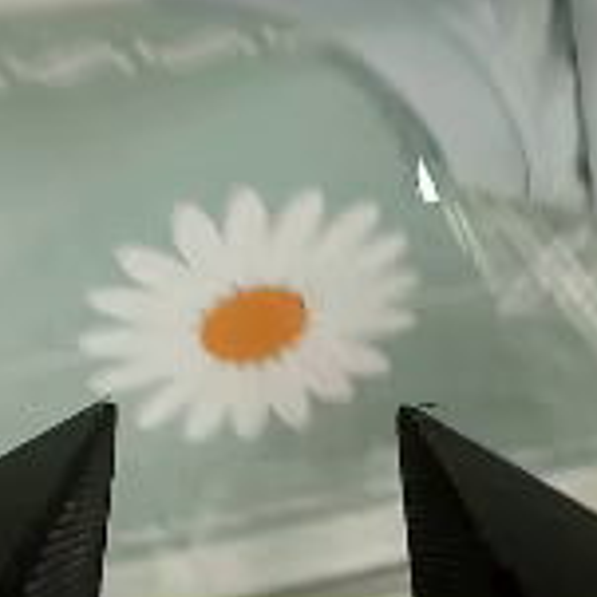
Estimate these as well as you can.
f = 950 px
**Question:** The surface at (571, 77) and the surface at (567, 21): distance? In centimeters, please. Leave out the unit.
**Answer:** 1.9

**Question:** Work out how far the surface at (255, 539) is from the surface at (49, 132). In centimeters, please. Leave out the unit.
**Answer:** 22.1

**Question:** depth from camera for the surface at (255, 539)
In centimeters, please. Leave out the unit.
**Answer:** 42.0

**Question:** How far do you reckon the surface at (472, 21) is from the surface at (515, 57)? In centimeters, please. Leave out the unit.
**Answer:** 2.0

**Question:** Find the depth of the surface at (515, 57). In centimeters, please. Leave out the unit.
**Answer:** 29.3

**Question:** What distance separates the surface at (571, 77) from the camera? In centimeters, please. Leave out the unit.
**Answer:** 30.3

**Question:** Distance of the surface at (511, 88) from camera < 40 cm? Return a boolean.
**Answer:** True

